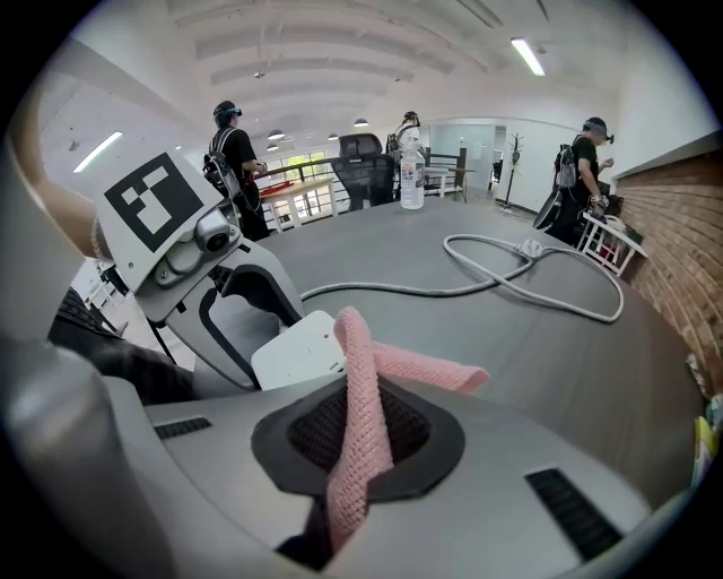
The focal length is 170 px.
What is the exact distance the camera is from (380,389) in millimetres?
82

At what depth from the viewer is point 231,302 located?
0.777 feet

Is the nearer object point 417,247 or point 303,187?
point 417,247

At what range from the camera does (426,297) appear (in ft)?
0.68

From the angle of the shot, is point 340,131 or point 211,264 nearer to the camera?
point 211,264

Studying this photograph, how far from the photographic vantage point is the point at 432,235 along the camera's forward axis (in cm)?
34.8

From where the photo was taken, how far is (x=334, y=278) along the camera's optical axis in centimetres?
25.7

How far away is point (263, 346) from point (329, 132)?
5434 millimetres

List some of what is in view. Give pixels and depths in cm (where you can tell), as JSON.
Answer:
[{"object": "cord", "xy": [531, 278]}, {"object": "cloth", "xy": [365, 396], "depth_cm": 7.6}, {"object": "strip", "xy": [297, 351], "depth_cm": 13.3}]

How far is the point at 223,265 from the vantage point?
125 mm

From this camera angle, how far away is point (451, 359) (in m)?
0.14

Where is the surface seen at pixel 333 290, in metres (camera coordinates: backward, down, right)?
(-0.236, 0.004, -0.043)

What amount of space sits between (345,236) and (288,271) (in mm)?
156

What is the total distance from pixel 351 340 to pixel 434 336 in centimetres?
10.3

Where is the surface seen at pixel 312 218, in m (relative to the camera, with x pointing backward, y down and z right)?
(-2.932, -1.260, -0.964)

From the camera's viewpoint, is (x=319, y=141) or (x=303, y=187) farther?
(x=319, y=141)

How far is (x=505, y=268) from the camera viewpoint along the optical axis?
9.38 inches

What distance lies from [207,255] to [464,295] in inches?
10.99
